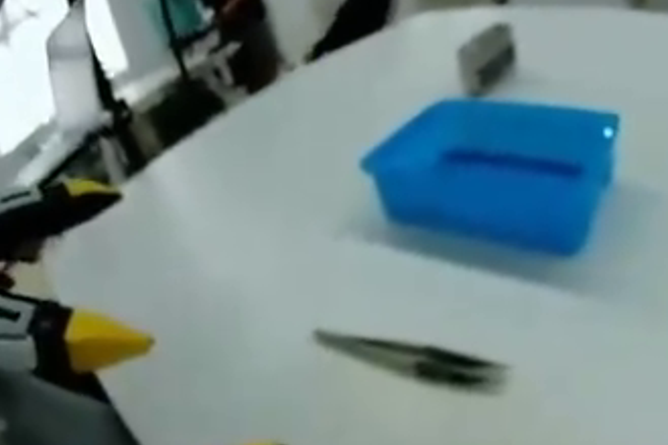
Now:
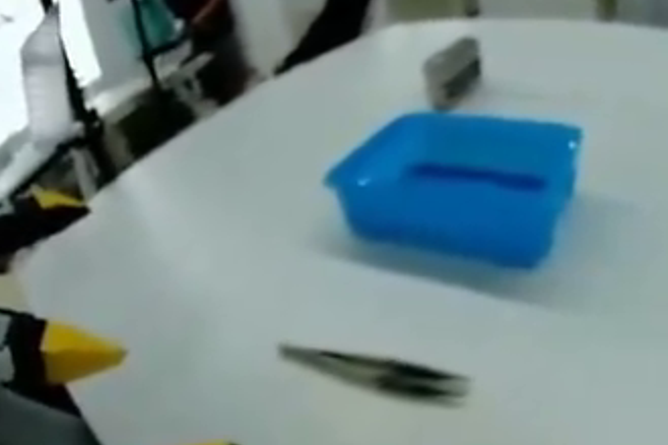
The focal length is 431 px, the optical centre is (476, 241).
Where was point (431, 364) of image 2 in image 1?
[468, 352]
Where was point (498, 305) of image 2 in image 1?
[535, 293]
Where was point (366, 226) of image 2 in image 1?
[401, 212]
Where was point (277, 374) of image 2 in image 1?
[312, 362]
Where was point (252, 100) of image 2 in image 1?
[284, 87]
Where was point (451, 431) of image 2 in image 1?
[488, 419]
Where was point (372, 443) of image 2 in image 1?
[408, 430]
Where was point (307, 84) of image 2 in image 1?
[339, 71]
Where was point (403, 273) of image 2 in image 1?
[439, 260]
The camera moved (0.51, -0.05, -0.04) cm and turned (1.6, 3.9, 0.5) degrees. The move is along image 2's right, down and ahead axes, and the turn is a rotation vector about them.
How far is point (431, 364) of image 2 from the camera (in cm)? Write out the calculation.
In image 1: (468, 352)
Lens distortion: small
With the camera's turn undone = (468, 352) rotated by (-1.6, -3.9, -0.5) degrees = (439, 366)
Disparity in x = 439 − 431 = 8 px, too small to triangulate
Depth ≈ 23.5 cm
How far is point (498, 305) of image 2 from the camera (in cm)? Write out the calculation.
In image 1: (535, 293)
Lens distortion: small
With the camera's turn undone = (535, 293) rotated by (-1.6, -3.9, -0.5) degrees = (506, 304)
Disparity in x = 506 − 498 = 8 px, too small to triangulate
Depth ≈ 26.5 cm
